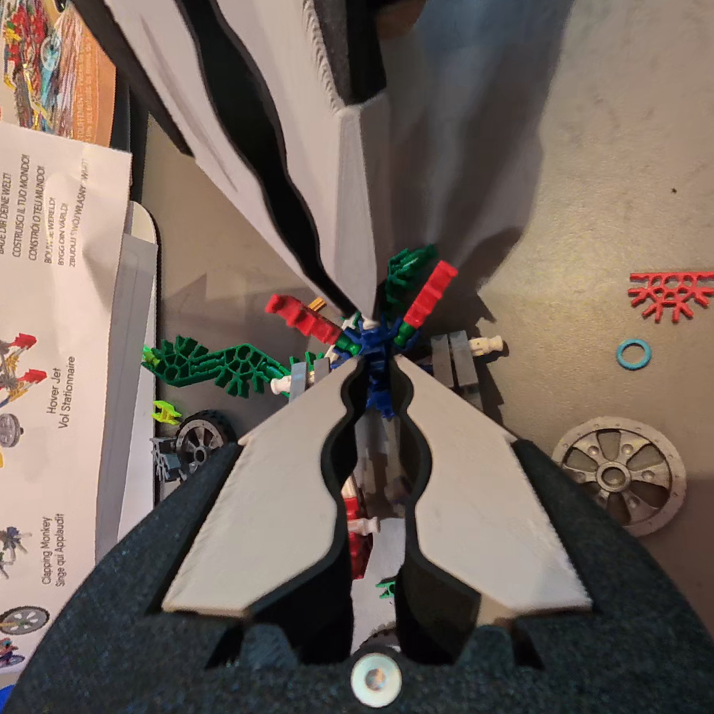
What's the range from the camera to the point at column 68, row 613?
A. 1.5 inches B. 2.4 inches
B.
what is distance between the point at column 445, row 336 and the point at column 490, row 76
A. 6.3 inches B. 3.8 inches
B.
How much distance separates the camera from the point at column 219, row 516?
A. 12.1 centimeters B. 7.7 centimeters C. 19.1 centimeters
B.
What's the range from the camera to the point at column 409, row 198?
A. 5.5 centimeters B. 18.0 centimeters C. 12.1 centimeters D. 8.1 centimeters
B.
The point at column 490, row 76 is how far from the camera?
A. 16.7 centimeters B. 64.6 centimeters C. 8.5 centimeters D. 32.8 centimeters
A.
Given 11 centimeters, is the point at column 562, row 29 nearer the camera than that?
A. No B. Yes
A.
